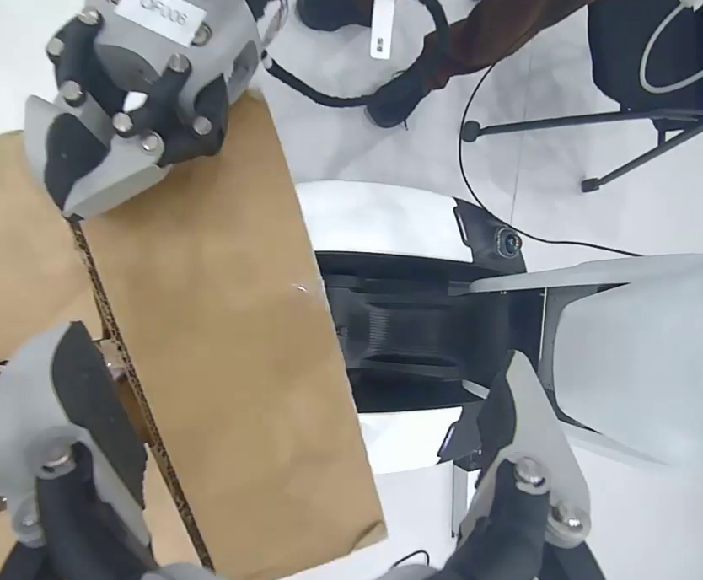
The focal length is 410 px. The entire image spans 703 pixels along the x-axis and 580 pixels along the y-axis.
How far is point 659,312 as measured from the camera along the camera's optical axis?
39.4 cm

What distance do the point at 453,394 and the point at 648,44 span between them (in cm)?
97.6

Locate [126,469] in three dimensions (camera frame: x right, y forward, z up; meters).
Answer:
(-0.053, 0.085, -0.042)

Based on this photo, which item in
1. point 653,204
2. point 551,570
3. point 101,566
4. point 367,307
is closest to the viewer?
point 101,566

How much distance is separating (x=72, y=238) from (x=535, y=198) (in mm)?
1505

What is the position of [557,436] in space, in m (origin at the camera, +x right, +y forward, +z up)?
(0.050, 0.100, -0.036)

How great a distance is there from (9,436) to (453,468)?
1.415 meters

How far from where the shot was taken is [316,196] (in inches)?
30.29

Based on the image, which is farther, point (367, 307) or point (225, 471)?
point (367, 307)

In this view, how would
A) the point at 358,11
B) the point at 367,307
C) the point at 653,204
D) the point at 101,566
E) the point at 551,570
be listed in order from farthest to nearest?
the point at 653,204
the point at 358,11
the point at 367,307
the point at 551,570
the point at 101,566

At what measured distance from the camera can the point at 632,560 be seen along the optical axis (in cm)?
176.8

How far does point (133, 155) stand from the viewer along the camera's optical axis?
0.581 ft

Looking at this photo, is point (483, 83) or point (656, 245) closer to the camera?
point (483, 83)

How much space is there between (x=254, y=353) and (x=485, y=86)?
143.6 cm

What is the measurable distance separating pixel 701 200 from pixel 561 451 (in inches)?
91.45

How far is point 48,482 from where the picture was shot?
0.067 m

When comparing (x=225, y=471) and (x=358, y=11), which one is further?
(x=358, y=11)

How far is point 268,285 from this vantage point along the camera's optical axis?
23.8 cm

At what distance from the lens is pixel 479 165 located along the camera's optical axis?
137.4 centimetres

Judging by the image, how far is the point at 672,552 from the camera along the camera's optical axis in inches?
74.59

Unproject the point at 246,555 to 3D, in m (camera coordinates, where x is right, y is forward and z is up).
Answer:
(-0.066, 0.232, -0.169)

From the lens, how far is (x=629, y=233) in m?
1.667

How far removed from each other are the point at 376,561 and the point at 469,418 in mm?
674
